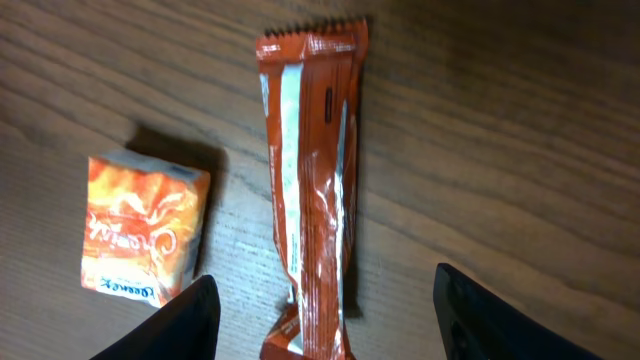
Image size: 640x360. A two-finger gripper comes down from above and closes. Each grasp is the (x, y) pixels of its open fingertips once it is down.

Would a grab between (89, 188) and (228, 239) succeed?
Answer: Yes

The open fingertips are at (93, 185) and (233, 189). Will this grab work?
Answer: Yes

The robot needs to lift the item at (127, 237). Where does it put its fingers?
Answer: [[85, 210], [232, 244]]

